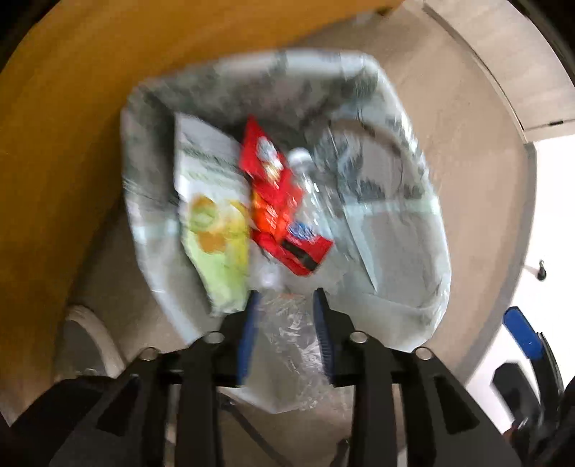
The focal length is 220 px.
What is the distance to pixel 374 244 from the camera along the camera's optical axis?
22.9 centimetres

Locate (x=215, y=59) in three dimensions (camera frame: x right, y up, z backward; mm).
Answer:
(-71, 185, -161)

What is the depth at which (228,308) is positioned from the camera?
167 mm

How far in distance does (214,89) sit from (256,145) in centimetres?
8.0

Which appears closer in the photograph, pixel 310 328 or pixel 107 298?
pixel 310 328

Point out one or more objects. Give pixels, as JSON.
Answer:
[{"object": "crumpled clear plastic wrapper", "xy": [287, 334]}, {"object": "clear bottle", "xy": [305, 168]}, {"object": "shoe", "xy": [86, 345]}, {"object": "plastic-lined trash bin", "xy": [403, 252]}]

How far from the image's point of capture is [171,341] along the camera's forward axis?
296mm

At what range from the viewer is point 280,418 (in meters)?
0.34

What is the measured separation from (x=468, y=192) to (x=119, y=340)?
84.0 cm

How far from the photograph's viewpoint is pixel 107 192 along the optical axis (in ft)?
0.62

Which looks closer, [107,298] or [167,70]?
[167,70]

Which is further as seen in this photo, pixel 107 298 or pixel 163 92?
pixel 107 298

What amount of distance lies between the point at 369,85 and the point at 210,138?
0.14 meters

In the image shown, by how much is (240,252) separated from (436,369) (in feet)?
0.55

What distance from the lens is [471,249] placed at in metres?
0.44

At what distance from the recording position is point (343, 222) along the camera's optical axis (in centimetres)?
26.8

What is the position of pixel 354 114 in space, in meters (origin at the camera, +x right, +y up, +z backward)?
(0.061, 0.112, -0.167)

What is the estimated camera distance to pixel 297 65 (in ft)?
0.40
